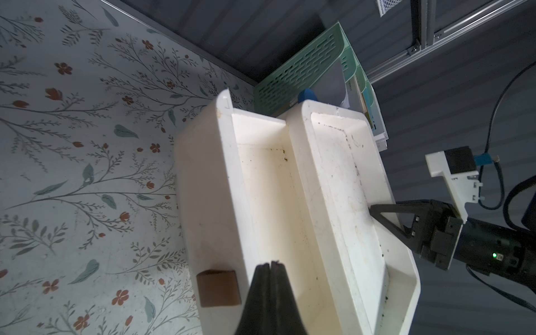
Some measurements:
Ignore everything else; how wide is the brown handle @ (218, 287)? Use a full sentence. Answer: In reality, the brown handle @ (218, 287) is 2.3 cm wide.
What is the depth value of the brown handle @ (218, 287)? Use a full sentence. Answer: From the lens, the brown handle @ (218, 287) is about 12.6 cm away.
